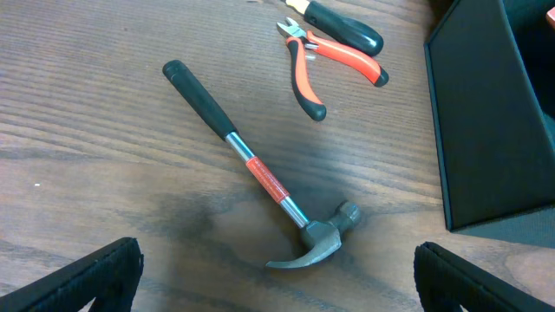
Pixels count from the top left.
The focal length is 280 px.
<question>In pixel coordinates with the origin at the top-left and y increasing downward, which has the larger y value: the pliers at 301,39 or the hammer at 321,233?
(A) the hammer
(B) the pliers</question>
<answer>A</answer>
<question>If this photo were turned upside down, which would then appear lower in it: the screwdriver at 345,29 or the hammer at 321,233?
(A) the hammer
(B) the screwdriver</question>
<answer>B</answer>
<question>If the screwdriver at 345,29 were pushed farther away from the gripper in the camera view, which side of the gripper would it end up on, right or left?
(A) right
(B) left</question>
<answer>A</answer>
